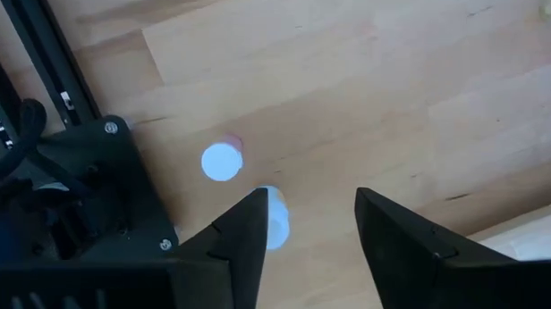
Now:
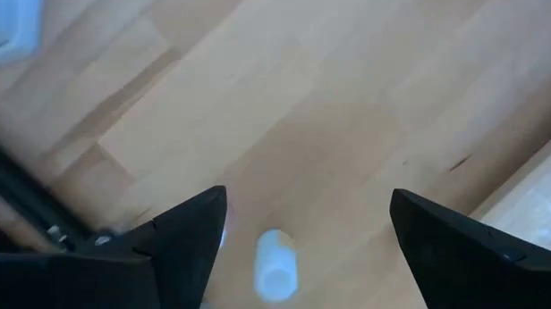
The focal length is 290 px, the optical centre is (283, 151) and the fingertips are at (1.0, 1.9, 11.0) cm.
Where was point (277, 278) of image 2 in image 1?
[273, 227]
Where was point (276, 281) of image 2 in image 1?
[273, 230]
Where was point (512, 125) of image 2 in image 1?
[512, 182]
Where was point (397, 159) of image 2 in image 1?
[406, 171]
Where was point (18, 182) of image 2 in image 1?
[46, 32]
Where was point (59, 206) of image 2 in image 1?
[76, 76]
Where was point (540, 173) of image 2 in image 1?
[523, 231]
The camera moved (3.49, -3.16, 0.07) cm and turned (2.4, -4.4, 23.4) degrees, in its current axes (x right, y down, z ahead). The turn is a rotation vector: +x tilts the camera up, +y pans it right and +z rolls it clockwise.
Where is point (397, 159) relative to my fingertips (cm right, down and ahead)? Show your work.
In image 1: (406, 171)
Lens distortion: small
With the camera's turn undone = (406, 171) rotated by (-2.4, 4.4, -23.4) degrees = (433, 127)
Disparity in x = 433 − 397 = 36 px
Pixels from centre = 433 − 283 = 150 px
Depth = (focal length × move right − pixels from centre × move ahead) ÷ disparity = (290 × 3.49 − 150 × 0.07) ÷ 36 = (1012.1 − 10.5) ÷ 36 = 1001.6 ÷ 36 = 27.8 cm
Right of the camera = (x − centre x) × depth ÷ focal length = (397 − 283) × 27.8 ÷ 290 = 10.9 cm
Down from the camera = (y − centre y) × depth ÷ focal length = (159 − 151) × 27.8 ÷ 290 = 0.8 cm
From the fingertips = (right, down, depth) − fingertips = (10.9, 0.8, 27.8) − (1.0, 1.9, 11.0) = (9.9, -1.1, 16.8) cm
Between the fingers? no
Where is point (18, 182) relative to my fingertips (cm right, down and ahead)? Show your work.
In image 1: (46, 32)
Lens distortion: small
With the camera's turn undone = (46, 32) rotated by (-2.4, 4.4, -23.4) degrees = (60, 144)
Disparity in x = 60 − 18 = 42 px
Pixels from centre = 60 − 283 = -223 px
Depth = (focal length × move right − pixels from centre × move ahead) ÷ disparity = (290 × 3.49 − (-223) × 0.07) ÷ 42 = (1012.1 − (-15.61)) ÷ 42 = 1027.71 ÷ 42 = 24.5 cm
Right of the camera ≈ -22.7 cm
Down from the camera ≈ 2.7 cm
From the fingertips = (right, down, depth) − fingertips = (-22.7, 2.7, 24.5) − (1.0, 1.9, 11.0) = (-23.7, 0.8, 13.5) cm
Between the fingers? no
